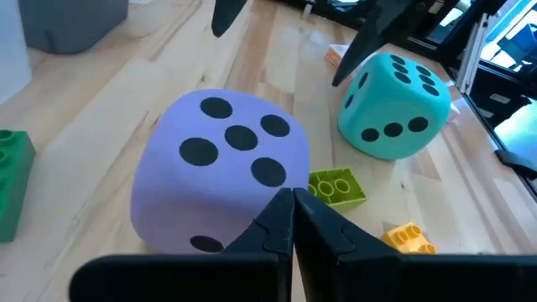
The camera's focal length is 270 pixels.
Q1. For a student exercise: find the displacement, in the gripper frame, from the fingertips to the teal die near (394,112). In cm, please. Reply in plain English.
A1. It's 10.2 centimetres to the right, 0.6 centimetres up and 14.8 centimetres forward.

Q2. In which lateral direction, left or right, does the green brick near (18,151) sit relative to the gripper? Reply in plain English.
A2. From what I can see, left.

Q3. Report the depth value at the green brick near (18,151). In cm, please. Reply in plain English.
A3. Approximately 15.7 centimetres.

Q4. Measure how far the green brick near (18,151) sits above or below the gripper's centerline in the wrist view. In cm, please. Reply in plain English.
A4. That's 0.3 centimetres up, gripper frame.

